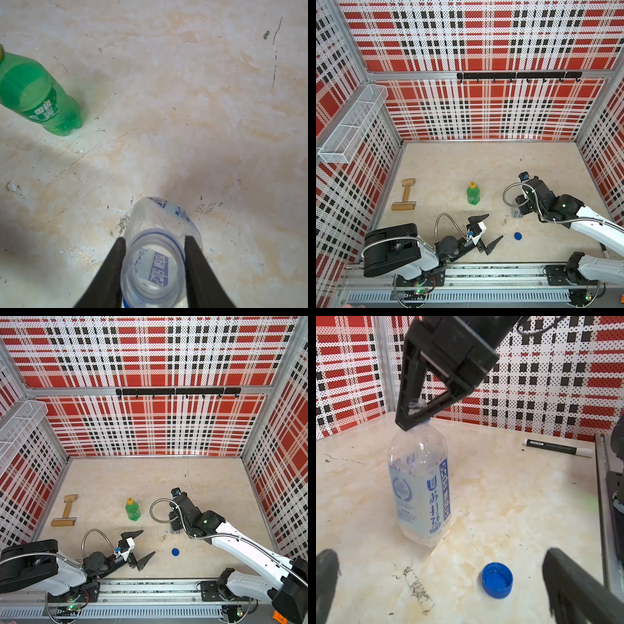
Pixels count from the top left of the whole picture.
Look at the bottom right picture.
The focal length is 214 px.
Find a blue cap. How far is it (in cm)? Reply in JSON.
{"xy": [496, 579], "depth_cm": 24.0}
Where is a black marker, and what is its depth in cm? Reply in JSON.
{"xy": [558, 447], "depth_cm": 49.9}
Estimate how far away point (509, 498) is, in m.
0.362
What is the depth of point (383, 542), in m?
0.298
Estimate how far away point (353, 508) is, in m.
0.364
